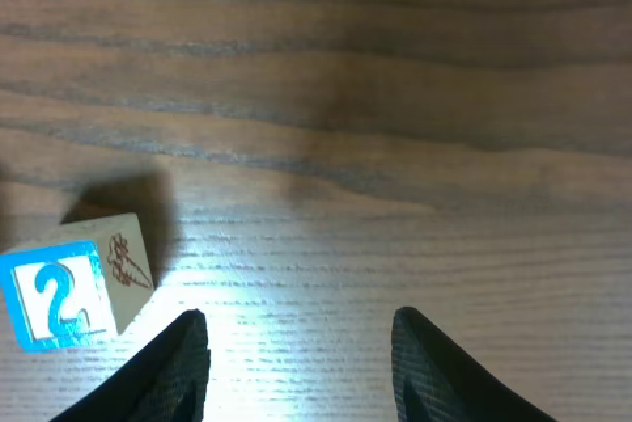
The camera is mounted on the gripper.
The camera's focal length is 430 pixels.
The gripper needs to line up with the blue-lettered block near 76,281; what side-to-side move does that take? -> 59 mm to the left
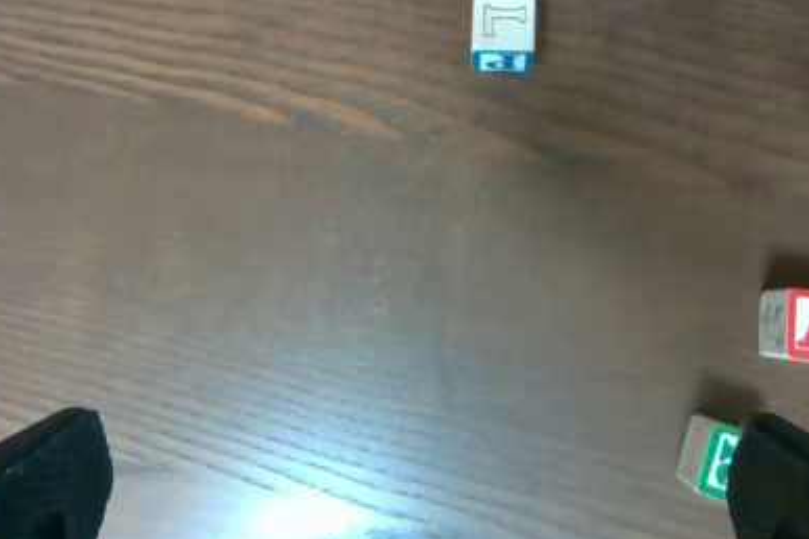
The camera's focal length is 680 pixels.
The gripper needs to line up with the blue-lettered block near 502,7; what side-to-side move does that take? -> 43 mm to the right
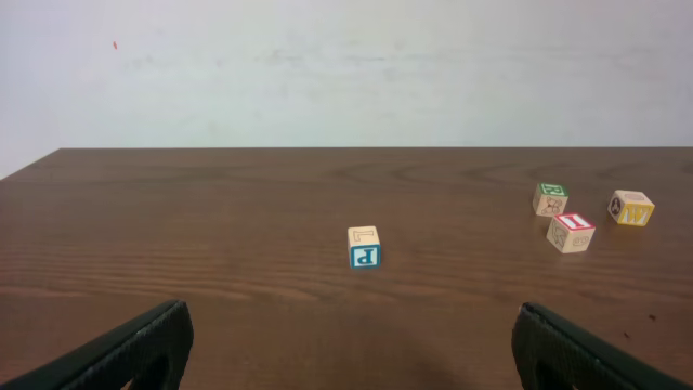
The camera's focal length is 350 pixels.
The gripper needs to line up with the blue-lettered block; what side-to-side move does that take? -> 15 mm to the right
